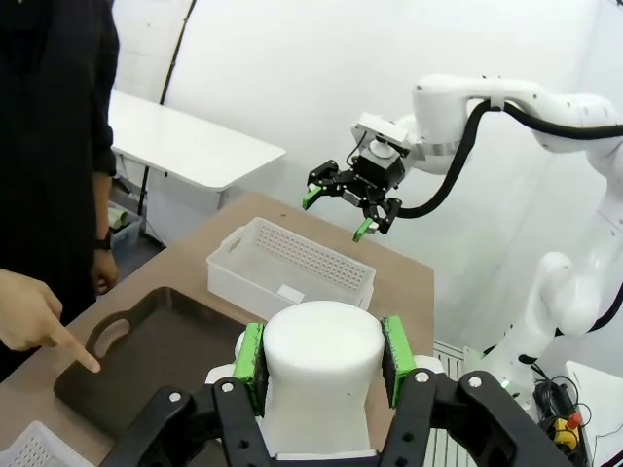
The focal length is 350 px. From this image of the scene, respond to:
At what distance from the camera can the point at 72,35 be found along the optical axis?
0.350 metres

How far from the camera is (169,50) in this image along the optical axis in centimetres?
179.8

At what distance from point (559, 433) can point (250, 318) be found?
823 mm

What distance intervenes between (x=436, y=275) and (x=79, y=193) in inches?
62.79

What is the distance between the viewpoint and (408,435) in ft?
0.272

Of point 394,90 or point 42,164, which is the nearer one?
point 42,164

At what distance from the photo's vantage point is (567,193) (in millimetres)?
1296

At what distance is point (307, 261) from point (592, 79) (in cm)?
145.0

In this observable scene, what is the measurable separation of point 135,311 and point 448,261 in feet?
4.849

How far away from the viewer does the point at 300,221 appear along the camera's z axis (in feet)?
3.173

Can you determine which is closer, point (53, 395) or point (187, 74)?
point (53, 395)

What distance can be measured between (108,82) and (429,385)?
66.0 centimetres

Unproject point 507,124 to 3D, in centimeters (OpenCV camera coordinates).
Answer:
(83.7, -48.7, 128.7)

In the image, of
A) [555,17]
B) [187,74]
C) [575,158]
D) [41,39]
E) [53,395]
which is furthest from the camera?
[187,74]

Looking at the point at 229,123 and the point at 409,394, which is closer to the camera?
the point at 409,394

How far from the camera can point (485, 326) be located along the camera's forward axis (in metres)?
1.715

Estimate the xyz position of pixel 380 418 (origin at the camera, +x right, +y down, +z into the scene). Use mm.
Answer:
(111, 291, 510)

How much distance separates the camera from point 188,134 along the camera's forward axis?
129.8 centimetres

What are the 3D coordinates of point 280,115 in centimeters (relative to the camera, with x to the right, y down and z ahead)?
(-14.1, -57.2, 156.7)

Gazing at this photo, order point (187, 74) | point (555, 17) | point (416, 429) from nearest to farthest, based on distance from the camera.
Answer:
point (416, 429) → point (555, 17) → point (187, 74)

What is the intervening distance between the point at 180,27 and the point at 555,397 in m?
2.472

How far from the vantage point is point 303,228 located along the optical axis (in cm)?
93.8

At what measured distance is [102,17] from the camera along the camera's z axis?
41.9 centimetres
